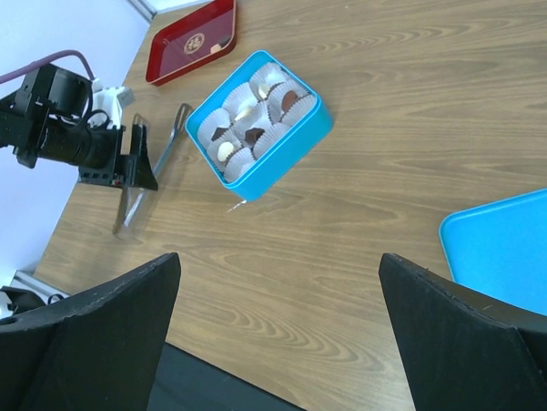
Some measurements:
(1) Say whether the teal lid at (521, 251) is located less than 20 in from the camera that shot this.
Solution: Yes
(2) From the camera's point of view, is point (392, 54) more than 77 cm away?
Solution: No
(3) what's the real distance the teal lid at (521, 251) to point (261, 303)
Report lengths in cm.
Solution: 30.4 cm
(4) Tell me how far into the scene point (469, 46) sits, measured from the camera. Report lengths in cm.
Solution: 45.3 cm
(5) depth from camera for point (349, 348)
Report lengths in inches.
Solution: 15.5 in
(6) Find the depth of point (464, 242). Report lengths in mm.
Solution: 369 mm
